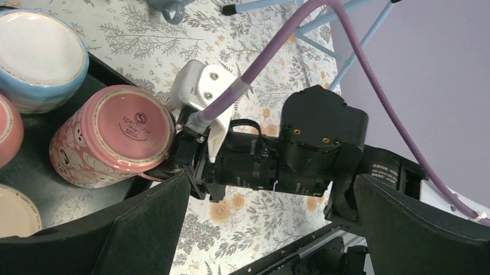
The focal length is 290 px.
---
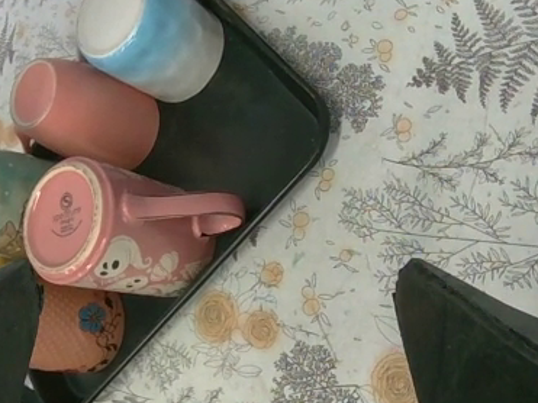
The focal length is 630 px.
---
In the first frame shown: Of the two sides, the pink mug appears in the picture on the left.
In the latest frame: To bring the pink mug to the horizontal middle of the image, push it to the right.
